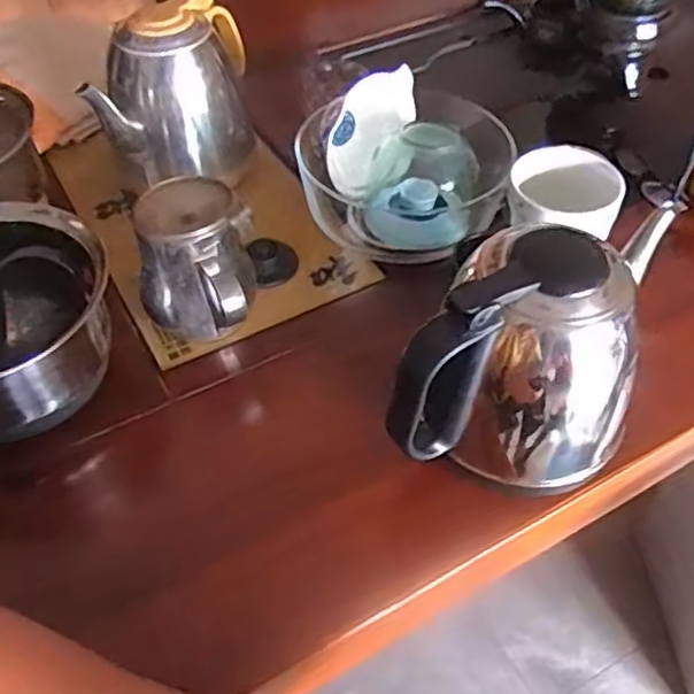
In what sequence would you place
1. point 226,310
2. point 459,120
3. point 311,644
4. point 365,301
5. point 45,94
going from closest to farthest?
point 311,644
point 226,310
point 365,301
point 459,120
point 45,94

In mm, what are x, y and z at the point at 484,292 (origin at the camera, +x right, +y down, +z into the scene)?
(71, -28, 374)

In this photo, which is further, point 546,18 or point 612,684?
point 612,684

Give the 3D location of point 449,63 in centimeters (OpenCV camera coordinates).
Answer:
(12.4, -34.1, 86.7)

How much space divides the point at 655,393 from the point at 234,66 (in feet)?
1.634

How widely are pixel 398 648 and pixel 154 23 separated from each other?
87.8 cm

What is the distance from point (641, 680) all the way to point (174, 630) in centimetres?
86.6

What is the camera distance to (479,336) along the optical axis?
0.376 m

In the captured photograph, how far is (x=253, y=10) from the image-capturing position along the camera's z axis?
1055 millimetres

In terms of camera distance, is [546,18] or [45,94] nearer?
[45,94]

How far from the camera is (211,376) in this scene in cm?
53.1

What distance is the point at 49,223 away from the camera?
1.650 ft

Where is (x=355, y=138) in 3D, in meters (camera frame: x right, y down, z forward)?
(0.008, -0.187, 0.646)

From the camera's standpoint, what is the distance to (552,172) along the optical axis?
565mm

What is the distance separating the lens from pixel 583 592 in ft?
3.422

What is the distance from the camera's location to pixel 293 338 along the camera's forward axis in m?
0.553

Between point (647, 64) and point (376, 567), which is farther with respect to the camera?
point (647, 64)

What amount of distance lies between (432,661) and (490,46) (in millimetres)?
850

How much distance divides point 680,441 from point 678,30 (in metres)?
0.638

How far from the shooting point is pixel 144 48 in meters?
0.594

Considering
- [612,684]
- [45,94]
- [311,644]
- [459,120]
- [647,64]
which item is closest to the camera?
[311,644]

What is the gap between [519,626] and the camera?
3.473 ft

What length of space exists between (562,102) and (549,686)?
80.9 cm
